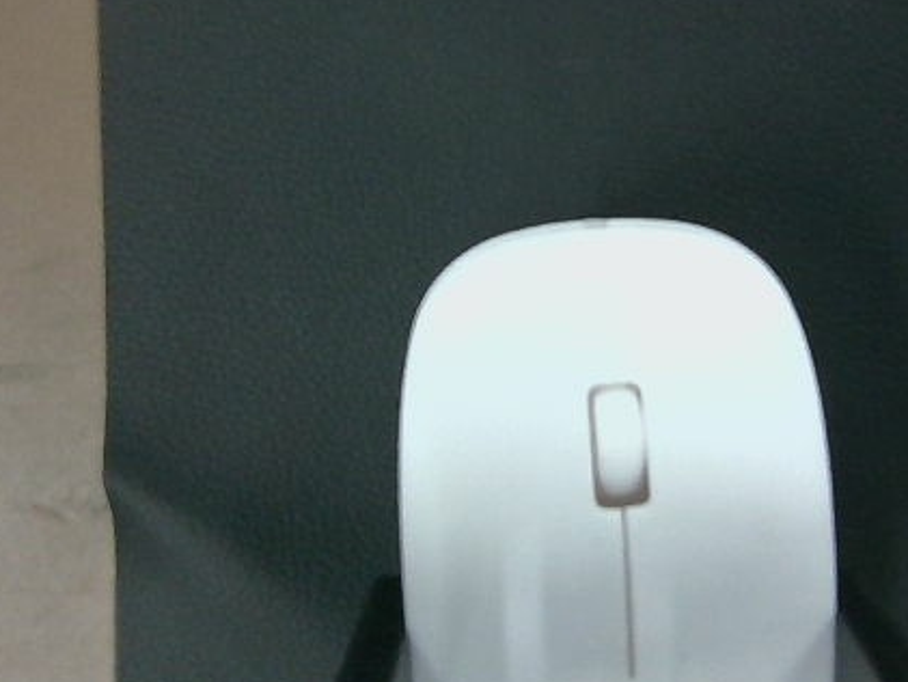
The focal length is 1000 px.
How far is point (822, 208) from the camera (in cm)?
18.1
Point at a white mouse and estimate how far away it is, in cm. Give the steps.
Location: (615, 510)
Endpoints: (400, 500), (831, 500)
Size in pixels = 831 - 400 = 431 px
Real size ≈ 5.9 cm
Depth = focal length * real size / size in pixels = 1000 * 5.9 / 431 = 13.7 cm
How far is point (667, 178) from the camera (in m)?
0.180
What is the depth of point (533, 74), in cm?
17.8
